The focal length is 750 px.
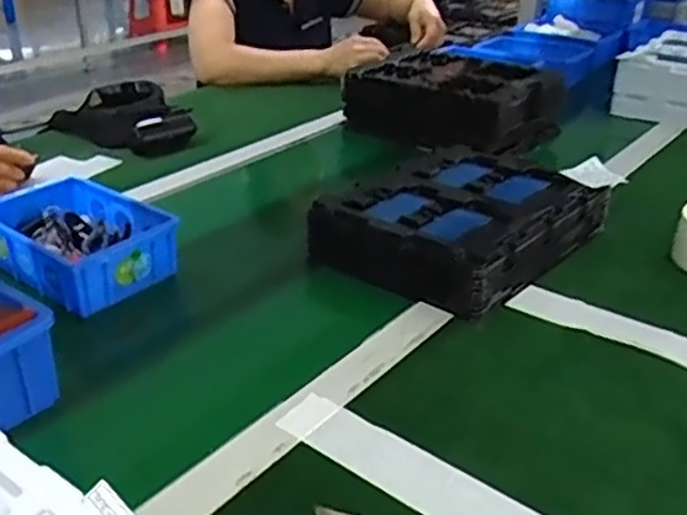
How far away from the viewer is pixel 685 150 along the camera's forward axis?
1101 millimetres

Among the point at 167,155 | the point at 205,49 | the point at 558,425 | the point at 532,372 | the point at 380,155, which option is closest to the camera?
the point at 558,425

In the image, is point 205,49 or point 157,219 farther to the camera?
point 205,49

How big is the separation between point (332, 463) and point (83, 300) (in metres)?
0.302

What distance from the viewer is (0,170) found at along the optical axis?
93.5 cm

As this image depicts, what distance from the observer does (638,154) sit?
46.72 inches

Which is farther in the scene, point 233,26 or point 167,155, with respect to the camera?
point 233,26

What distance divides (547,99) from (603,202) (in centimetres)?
35.2

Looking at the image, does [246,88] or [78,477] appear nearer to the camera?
[78,477]

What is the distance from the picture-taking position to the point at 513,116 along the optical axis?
110.9cm

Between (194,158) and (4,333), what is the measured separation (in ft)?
2.074

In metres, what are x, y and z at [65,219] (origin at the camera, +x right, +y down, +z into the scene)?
(-0.305, -0.041, 0.807)

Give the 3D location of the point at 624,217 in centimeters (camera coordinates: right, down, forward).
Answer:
(32.6, -4.7, 89.0)

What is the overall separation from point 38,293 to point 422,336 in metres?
0.384

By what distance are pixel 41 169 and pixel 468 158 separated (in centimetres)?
59.1

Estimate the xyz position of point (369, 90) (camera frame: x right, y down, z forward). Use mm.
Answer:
(40, -261, 1174)

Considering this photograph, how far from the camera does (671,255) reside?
843mm

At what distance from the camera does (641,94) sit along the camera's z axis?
1236mm

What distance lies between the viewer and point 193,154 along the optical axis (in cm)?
113.8

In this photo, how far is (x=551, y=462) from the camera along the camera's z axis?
54.6 centimetres

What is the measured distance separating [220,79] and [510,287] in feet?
2.966

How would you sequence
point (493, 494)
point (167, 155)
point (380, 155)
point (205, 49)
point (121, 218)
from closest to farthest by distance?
1. point (493, 494)
2. point (121, 218)
3. point (167, 155)
4. point (380, 155)
5. point (205, 49)

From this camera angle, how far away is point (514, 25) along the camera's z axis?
1.656 meters
